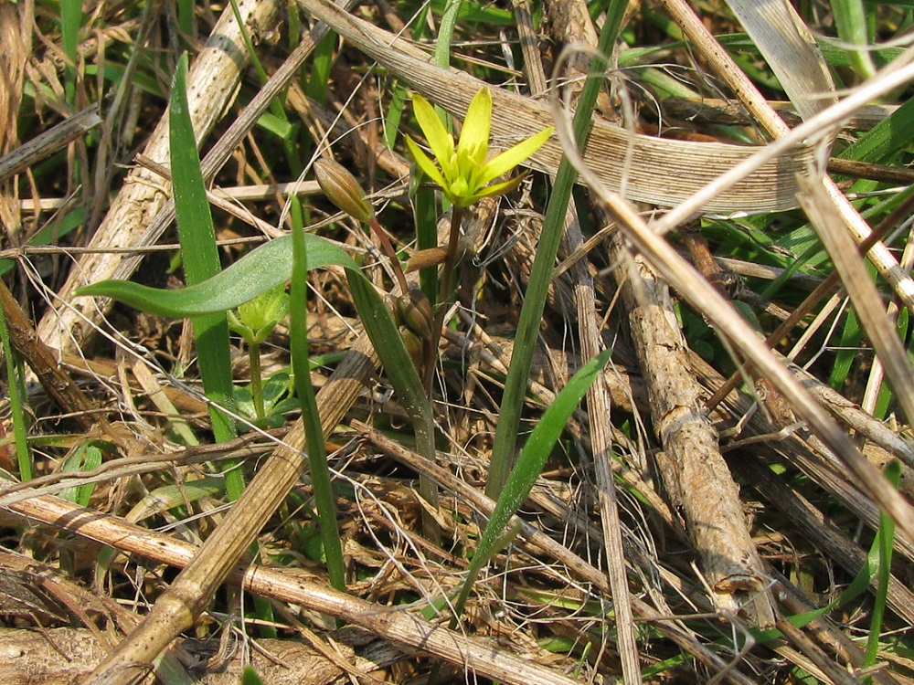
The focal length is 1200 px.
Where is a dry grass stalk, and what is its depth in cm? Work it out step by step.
Location: (691, 446)
Edges: (620, 243), (762, 624)
Size in pixels = √((762 - 620)² + (624 - 243)²) = 407 px
Physical size ≈ 7.7 cm
Distance = focal length × physical size / size in pixels = 1200 × 7.7 / 407 = 22.7 cm
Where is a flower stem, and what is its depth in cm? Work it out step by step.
Location: (442, 296)
Edges: (428, 395), (459, 206)
Size in pixels = √((459 - 428)² + (395 - 206)²) = 192 px
Physical size ≈ 3.4 cm
Distance = focal length × physical size / size in pixels = 1200 × 3.4 / 192 = 21.2 cm
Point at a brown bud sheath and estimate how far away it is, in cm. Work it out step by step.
Location: (343, 190)
Edges: (317, 160), (370, 220)
Size in pixels = √((370 - 317)² + (220 - 160)²) = 80 px
Physical size ≈ 1.4 cm
Distance = focal length × physical size / size in pixels = 1200 × 1.4 / 80 = 21.0 cm
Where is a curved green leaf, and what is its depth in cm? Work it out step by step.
Location: (227, 280)
Edges: (79, 294), (345, 253)
Size in pixels = √((345 - 79)² + (294 - 253)²) = 269 px
Physical size ≈ 4.3 cm
Distance = focal length × physical size / size in pixels = 1200 × 4.3 / 269 = 19.2 cm
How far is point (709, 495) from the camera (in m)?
0.220
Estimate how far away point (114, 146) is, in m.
0.279
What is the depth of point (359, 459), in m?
0.245
